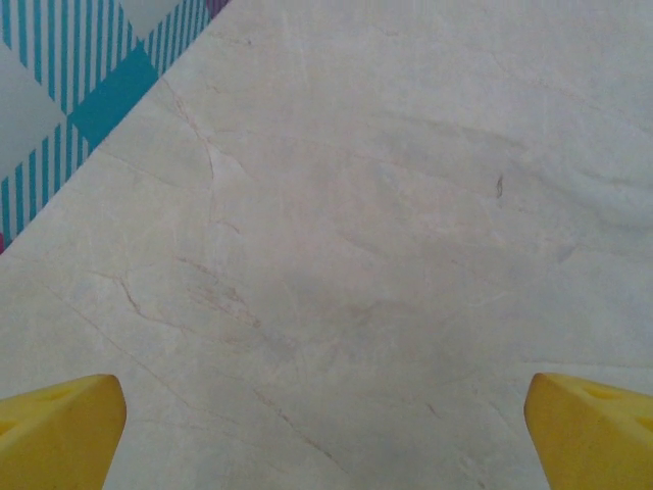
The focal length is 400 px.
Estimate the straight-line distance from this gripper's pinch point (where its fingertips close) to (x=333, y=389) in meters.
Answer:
0.07

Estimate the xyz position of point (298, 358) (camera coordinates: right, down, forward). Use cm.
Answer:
(-0.9, 4.5, 16.2)

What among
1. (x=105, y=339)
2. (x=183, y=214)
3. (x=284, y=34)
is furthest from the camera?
(x=284, y=34)

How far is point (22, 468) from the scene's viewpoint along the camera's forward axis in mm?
64

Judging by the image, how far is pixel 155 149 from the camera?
0.762ft

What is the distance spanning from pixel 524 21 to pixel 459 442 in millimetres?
252

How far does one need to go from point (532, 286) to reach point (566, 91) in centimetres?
12.4

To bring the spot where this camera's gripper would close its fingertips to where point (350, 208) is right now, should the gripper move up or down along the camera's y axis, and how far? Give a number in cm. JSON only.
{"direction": "up", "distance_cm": 5.3}

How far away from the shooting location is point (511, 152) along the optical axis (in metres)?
0.20

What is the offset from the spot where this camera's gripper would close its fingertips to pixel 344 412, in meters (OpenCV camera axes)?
(0.008, 0.027, 0.057)

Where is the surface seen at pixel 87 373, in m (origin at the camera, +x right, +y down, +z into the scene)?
(-0.099, 0.054, 0.169)

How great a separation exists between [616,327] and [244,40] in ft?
0.89

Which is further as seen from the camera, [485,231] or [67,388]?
[485,231]

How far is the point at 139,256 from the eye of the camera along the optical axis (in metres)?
0.20

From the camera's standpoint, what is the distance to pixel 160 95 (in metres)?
0.26

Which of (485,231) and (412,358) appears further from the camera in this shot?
(485,231)

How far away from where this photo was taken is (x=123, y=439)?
0.15m

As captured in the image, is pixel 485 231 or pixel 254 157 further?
pixel 254 157

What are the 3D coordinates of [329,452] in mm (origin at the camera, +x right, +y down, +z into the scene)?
(3, 74, 143)

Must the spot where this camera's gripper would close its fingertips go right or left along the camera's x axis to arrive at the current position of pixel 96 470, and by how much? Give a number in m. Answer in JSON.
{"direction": "left", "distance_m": 0.048}

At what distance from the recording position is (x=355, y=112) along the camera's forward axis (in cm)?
22.8

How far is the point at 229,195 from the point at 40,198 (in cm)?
16.3

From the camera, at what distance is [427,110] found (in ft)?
0.73

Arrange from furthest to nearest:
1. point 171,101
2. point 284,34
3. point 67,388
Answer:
1. point 284,34
2. point 171,101
3. point 67,388

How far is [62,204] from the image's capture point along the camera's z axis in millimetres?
219

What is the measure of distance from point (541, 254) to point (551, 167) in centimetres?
5.0

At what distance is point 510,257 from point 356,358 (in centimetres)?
8.0
